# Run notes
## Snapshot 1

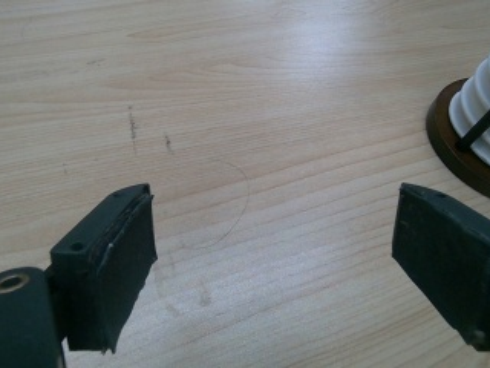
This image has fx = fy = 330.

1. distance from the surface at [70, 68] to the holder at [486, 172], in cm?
About 28.3 cm.
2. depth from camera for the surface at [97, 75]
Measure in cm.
About 23.3 cm.
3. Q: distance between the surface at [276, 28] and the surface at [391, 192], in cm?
About 16.7 cm.
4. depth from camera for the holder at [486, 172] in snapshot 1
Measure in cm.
About 20.0 cm.
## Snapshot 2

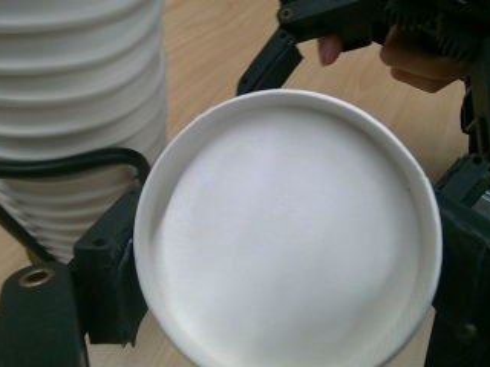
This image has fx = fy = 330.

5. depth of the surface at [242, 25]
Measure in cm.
About 42.3 cm.
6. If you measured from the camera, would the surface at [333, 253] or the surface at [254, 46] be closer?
The surface at [333, 253].
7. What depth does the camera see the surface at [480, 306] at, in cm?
About 6.6 cm.
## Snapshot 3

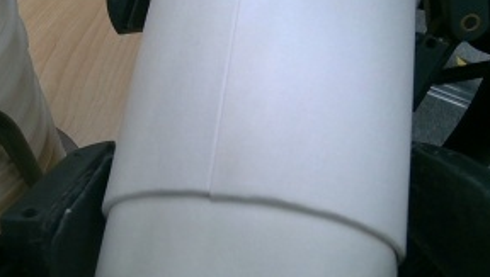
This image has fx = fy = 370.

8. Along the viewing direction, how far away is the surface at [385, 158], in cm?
About 6.7 cm.
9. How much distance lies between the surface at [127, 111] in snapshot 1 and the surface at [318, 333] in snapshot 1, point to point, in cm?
About 17.4 cm.
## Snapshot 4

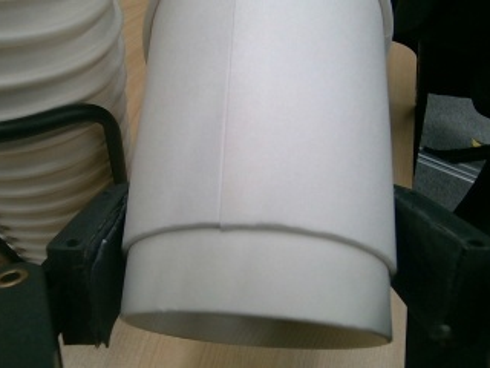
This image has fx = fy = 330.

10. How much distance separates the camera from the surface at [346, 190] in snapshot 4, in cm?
About 6.2 cm.
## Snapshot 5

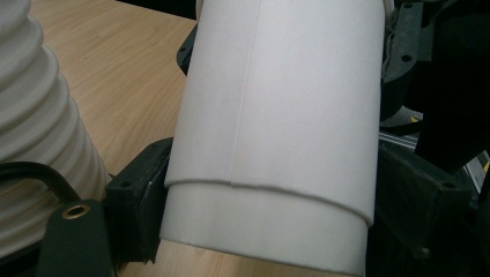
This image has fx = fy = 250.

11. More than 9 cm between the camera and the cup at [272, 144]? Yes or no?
No.
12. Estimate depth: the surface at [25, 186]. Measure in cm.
About 9.8 cm.
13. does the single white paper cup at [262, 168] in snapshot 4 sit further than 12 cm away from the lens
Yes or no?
No.
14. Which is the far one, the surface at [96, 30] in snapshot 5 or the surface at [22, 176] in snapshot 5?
The surface at [96, 30] in snapshot 5.
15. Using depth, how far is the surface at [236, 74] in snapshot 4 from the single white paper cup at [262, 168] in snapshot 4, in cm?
About 1.8 cm.
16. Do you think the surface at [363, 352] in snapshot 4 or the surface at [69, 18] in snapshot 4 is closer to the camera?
The surface at [69, 18] in snapshot 4.
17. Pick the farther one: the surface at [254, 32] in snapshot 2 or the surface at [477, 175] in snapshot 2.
The surface at [254, 32] in snapshot 2.
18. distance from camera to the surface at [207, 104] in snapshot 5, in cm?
About 6.7 cm.
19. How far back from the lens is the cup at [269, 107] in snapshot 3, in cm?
About 6.1 cm.
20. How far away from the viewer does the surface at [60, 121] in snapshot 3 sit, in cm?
About 22.1 cm.
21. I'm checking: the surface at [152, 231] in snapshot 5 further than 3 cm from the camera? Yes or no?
Yes.
